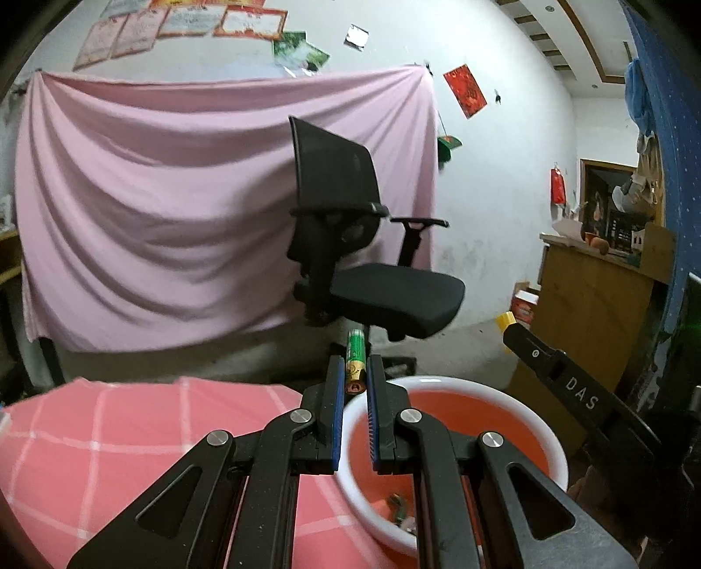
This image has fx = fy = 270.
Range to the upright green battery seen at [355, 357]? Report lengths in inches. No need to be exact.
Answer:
Approx. 5 inches.
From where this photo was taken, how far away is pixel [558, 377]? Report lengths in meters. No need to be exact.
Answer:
Approx. 0.08 meters.
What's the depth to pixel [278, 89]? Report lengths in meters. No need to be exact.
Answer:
Approx. 0.74 meters.
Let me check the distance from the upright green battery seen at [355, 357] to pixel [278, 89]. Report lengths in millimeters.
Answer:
Approx. 1029 millimeters.
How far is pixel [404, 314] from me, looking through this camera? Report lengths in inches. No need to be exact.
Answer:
Approx. 22 inches.
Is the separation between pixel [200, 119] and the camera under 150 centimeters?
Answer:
Yes.
